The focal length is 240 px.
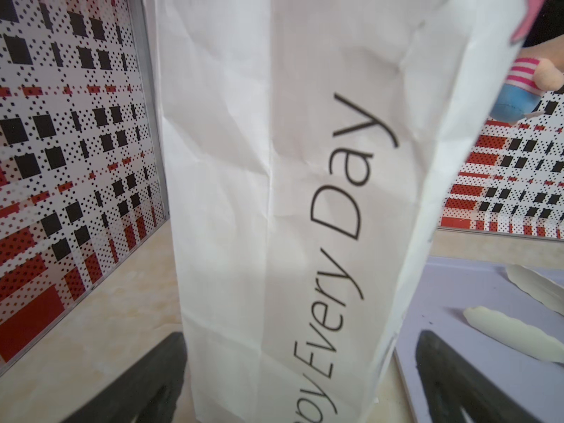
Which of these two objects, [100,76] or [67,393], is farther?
[100,76]

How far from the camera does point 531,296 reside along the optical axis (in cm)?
30.8

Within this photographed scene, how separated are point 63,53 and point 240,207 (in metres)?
0.37

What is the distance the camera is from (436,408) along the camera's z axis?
77 mm

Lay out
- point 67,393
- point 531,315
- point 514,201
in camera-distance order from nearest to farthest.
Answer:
point 67,393, point 531,315, point 514,201

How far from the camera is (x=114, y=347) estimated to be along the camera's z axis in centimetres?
24.4

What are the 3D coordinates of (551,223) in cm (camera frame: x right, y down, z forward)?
(62.7, 2.6, 50.4)

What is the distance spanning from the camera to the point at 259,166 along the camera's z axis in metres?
0.08

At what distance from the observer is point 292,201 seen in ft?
0.25

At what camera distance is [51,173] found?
30.1 centimetres

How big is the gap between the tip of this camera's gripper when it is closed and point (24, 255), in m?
0.34

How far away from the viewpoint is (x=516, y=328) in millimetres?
243

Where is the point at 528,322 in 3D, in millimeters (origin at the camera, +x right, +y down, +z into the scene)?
(304, 127, 269)

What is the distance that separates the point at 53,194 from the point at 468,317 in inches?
20.27

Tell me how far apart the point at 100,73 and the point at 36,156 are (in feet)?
0.46

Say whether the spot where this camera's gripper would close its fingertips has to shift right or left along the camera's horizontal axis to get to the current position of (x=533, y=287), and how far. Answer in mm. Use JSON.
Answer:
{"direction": "right", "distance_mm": 366}

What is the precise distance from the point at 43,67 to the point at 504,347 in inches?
22.83

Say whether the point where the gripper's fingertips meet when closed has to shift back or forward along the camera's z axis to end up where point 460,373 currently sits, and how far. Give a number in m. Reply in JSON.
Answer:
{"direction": "back", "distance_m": 0.029}

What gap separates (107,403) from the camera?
0.07 metres

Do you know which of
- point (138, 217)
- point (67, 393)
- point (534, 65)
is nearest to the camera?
point (67, 393)

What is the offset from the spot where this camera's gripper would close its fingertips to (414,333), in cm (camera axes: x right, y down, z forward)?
(14.0, 7.7, 15.8)

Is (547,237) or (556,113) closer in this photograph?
(556,113)

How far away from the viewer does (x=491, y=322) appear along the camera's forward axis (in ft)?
0.84

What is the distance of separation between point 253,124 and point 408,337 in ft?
0.90

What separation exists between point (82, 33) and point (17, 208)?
214mm

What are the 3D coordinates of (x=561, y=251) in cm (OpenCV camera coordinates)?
(54.4, 7.3, 42.0)

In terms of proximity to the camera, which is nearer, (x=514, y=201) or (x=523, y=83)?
(x=523, y=83)
